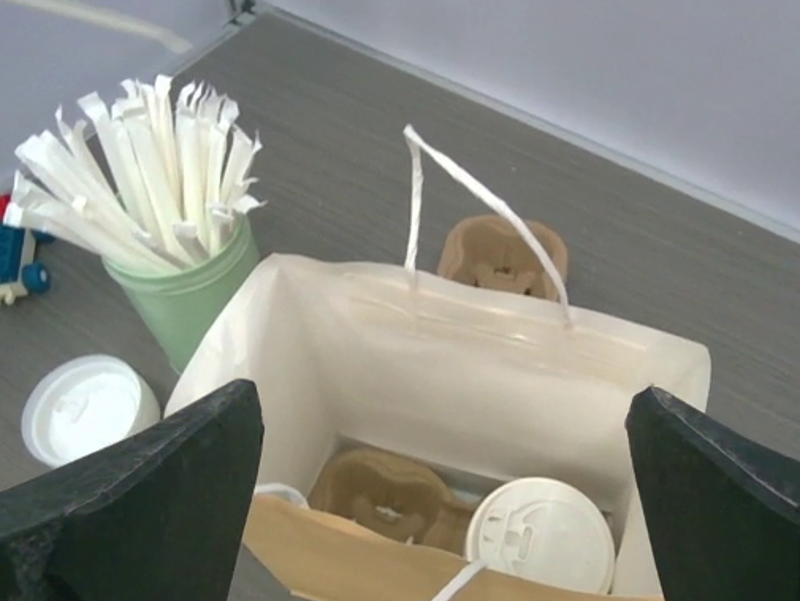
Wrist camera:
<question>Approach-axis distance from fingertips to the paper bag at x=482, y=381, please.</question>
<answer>approx. 141 mm</answer>
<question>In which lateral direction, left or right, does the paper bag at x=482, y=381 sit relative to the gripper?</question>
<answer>right</answer>
